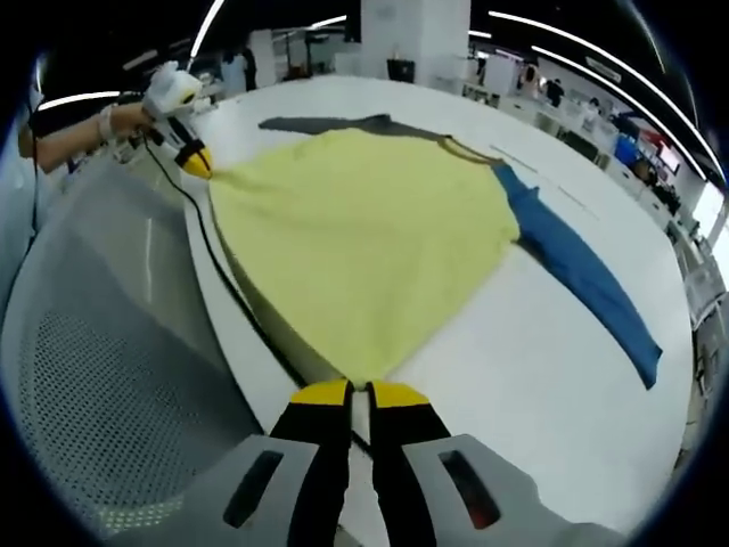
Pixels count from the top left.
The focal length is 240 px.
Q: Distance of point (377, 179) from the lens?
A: 29.4cm
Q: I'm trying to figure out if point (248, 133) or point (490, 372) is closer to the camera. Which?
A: point (490, 372)
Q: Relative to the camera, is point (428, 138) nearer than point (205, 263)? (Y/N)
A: N
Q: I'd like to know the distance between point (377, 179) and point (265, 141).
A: 28.9cm
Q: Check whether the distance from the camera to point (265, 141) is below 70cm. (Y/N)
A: Y
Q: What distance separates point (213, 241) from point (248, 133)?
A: 40.0cm
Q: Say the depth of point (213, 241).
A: 23.3cm
